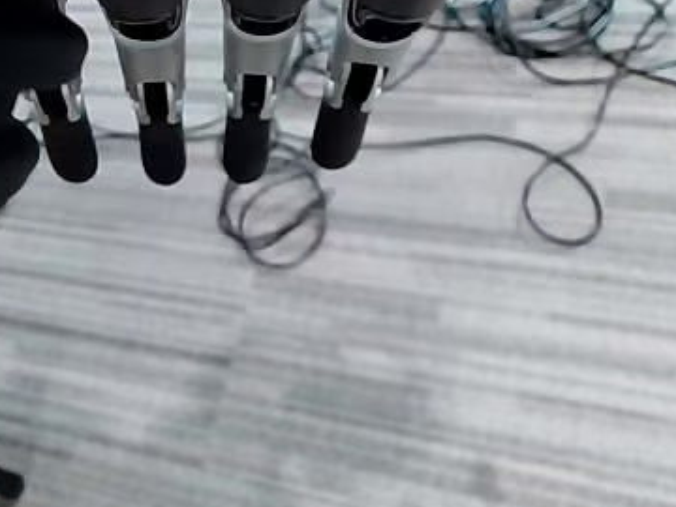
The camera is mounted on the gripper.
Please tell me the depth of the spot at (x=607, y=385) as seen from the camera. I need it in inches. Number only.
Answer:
26.9
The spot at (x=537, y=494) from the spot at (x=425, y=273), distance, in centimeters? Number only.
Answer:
26.4
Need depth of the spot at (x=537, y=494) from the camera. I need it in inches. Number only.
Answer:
24.6
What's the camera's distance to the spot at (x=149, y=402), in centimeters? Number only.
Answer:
66.1
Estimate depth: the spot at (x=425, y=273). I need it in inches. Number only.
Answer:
29.7
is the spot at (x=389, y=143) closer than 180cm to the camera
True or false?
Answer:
True.
